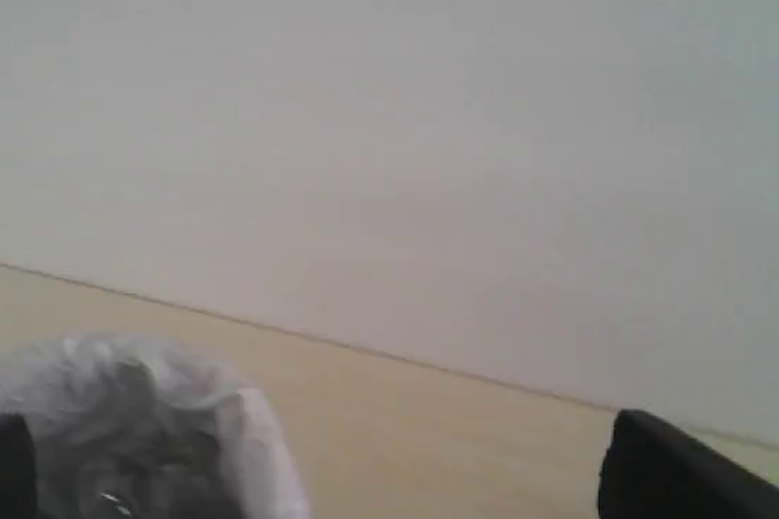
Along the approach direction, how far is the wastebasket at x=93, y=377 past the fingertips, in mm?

189

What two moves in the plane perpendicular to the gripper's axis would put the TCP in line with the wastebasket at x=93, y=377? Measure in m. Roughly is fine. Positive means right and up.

[-0.11, -0.09]

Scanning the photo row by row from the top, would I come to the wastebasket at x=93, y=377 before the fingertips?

yes

